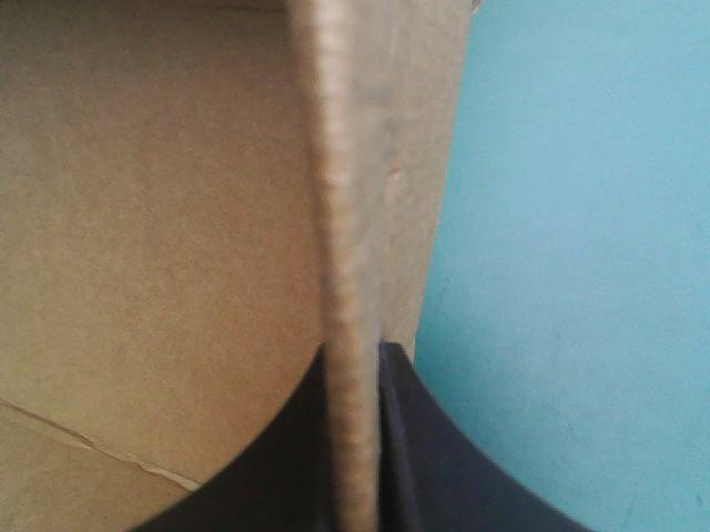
With the point at (698, 395) set to zero depth, the point at (546, 173) sits at 6.8 cm.
With the point at (173, 509) set to zero depth, the point at (662, 306) sits at 28.1 cm.
With the point at (604, 396) set to zero depth, the point at (521, 186) sits at 5.7 cm.
In camera coordinates, the point at (655, 408) has a depth of 32.5 cm.
The vector from the point at (546, 173) to the point at (698, 395) has a length of 16.7 cm.
